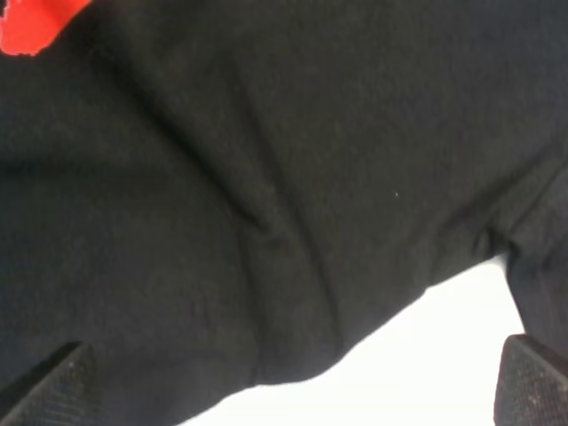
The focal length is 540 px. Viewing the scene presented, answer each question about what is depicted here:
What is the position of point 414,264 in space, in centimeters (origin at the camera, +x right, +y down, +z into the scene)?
(4.3, 1.7, 18.3)

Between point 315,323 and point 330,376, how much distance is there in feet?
0.073

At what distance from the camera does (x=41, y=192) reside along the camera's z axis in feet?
0.519

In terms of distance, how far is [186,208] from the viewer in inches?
6.50

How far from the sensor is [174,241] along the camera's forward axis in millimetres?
166

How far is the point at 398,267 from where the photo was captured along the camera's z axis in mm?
182

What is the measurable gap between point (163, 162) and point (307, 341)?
0.073 m

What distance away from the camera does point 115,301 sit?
0.542ft

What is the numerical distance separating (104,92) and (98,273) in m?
0.053

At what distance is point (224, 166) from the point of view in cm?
16.1

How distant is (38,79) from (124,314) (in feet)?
0.236

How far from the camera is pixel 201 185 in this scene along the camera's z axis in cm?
16.6

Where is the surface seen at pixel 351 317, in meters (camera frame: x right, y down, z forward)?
(0.022, 0.035, 0.183)

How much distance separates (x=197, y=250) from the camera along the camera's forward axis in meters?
0.168

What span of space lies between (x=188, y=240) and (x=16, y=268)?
0.050 m

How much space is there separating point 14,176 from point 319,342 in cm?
10.5

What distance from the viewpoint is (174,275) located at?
167 mm

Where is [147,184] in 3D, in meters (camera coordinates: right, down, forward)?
(-0.041, -0.009, 0.161)
